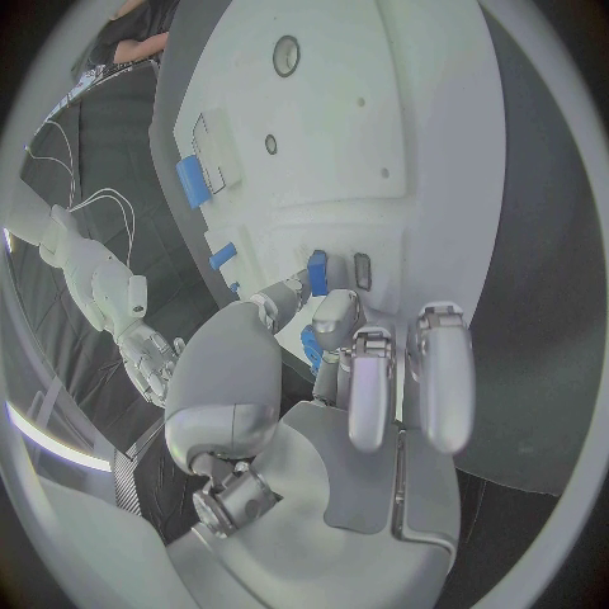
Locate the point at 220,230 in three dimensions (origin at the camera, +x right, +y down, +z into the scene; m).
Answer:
(-0.136, -0.096, 0.238)

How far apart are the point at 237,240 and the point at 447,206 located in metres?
0.218

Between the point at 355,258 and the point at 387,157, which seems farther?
the point at 355,258

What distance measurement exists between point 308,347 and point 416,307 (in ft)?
0.463

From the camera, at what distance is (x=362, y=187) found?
85 mm

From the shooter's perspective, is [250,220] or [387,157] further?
[250,220]

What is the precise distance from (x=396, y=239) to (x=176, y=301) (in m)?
1.275

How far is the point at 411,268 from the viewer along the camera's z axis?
0.317 ft

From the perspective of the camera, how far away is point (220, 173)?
0.458 feet

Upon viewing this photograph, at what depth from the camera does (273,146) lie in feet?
0.345

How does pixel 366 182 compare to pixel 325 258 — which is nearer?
pixel 366 182

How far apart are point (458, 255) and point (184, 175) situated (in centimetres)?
30.4

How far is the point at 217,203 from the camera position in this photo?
8.58 inches

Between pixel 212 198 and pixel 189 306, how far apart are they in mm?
1097

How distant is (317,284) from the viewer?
0.124 metres

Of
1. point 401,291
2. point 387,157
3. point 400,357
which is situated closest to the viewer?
point 387,157

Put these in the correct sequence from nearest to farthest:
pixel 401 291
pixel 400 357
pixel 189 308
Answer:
pixel 401 291 < pixel 400 357 < pixel 189 308

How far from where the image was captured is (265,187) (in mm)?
135

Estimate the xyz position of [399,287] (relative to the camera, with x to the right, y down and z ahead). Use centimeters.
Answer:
(6.0, -1.0, 10.3)

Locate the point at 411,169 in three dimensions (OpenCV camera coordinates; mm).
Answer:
(53, -56, 67)

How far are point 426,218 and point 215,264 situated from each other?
0.228 meters

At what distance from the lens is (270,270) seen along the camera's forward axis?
21.4cm

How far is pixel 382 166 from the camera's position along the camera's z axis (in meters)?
0.072
